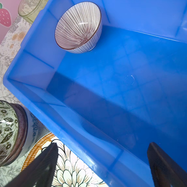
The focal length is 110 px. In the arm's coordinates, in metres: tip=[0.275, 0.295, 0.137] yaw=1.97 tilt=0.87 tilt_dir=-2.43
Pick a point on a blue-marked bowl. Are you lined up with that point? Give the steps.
Blue-marked bowl: pixel (33, 125)
Going straight down, the gripper lands at: (123, 138)
Gap right in the picture: about -0.183 m
Gap up in the picture: about 0.024 m
Picture right, in the arm's axes = (cos(yaw), sin(yaw)) = (cos(1.97), sin(1.97)) = (-0.389, 0.921)
Picture up, in the arm's axes = (-sin(yaw), cos(yaw)) = (-0.921, -0.389)
Move = gap right * picture right + gap up * picture up = -0.183 * (-0.389, 0.921) + 0.024 * (-0.921, -0.389) = (0.049, -0.178) m
Target = tip + move = (0.275, 0.295) + (0.049, -0.178) = (0.324, 0.117) m
Distance to move = sqrt(0.049^2 + (-0.178)^2) = 0.185 m
Lined up (within 0.02 m)? 0.185 >= 0.02, so no
